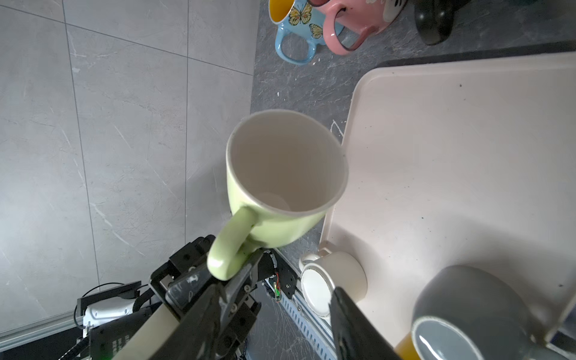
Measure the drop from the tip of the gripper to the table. I'd estimate 26.5 centimeters.
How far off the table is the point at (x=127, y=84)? It's 31.9 centimeters up.
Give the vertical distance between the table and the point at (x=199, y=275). Its height is 27.4 centimeters.
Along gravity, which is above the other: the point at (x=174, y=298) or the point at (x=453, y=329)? It's the point at (x=174, y=298).
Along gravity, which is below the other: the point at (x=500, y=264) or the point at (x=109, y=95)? The point at (x=500, y=264) is lower.
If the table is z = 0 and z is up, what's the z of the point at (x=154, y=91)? Its height is 25.9 centimeters.
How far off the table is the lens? The camera is at 31.6 centimeters.
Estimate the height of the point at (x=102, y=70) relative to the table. It's 36.8 centimeters up.
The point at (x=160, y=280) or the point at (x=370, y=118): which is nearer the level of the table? It's the point at (x=370, y=118).
